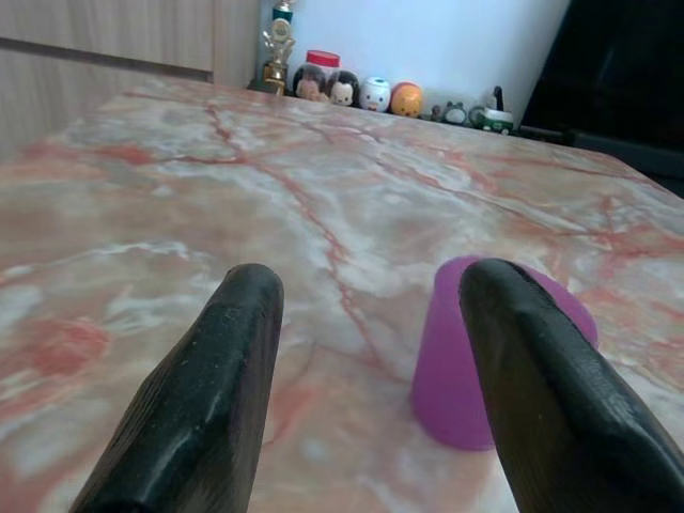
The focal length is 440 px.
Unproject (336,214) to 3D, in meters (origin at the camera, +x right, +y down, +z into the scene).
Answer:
(-0.010, -0.040, 0.423)

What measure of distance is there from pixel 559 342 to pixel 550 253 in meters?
0.406

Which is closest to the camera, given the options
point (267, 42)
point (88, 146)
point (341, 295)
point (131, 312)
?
point (131, 312)

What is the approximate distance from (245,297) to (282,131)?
0.560 meters

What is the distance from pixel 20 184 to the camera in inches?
14.72

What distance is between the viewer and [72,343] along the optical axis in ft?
0.786

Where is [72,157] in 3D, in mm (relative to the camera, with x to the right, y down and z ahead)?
(-279, -99, 434)

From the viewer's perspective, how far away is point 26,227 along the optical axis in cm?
32.3

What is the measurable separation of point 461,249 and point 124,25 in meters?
0.796

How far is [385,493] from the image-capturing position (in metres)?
0.198

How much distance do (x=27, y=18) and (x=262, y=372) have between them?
3.417 ft

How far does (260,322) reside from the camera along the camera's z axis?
0.255ft

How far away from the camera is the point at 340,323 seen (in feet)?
0.951

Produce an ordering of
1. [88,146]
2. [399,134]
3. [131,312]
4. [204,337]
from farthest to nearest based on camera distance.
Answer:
[399,134] → [88,146] → [131,312] → [204,337]

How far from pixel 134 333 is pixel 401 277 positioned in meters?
0.197

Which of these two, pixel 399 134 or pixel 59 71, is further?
pixel 59 71

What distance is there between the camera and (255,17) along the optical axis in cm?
121.1

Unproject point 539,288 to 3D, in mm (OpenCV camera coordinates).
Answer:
(40, 7, 90)

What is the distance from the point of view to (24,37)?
0.823m

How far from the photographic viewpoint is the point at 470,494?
0.672 feet

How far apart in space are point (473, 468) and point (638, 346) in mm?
197

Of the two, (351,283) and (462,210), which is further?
(462,210)

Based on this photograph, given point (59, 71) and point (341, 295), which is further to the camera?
point (59, 71)
